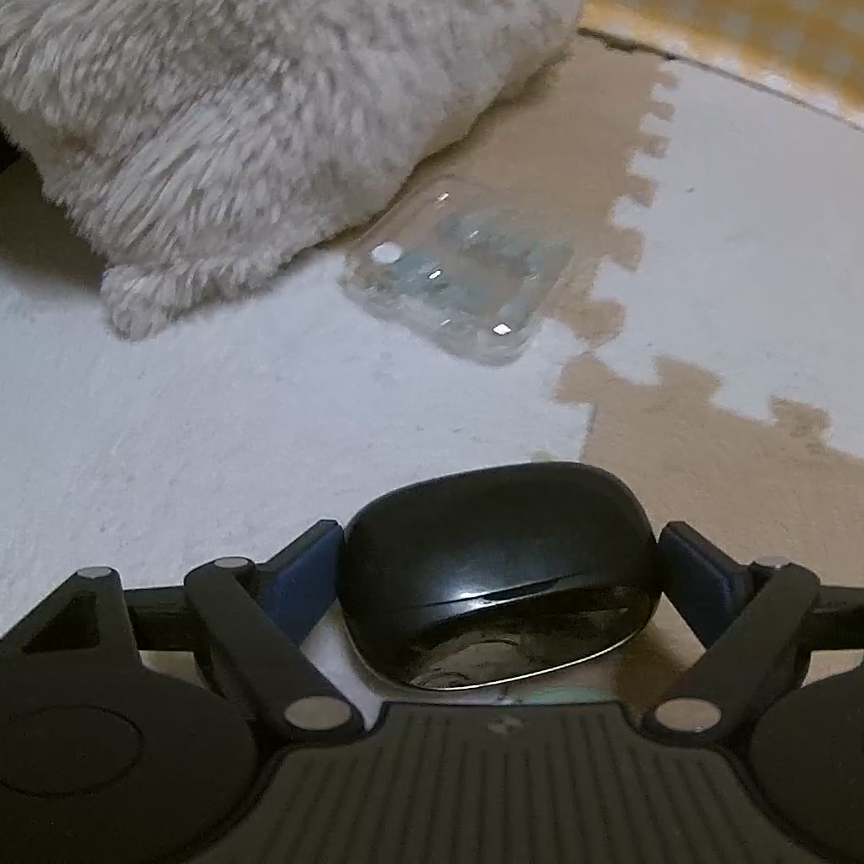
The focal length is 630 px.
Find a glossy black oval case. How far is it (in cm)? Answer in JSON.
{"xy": [497, 571], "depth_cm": 12.8}
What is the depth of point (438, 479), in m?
0.145
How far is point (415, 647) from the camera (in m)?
0.123
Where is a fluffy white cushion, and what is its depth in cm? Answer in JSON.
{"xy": [228, 18], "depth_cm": 15.2}
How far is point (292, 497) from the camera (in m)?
0.174
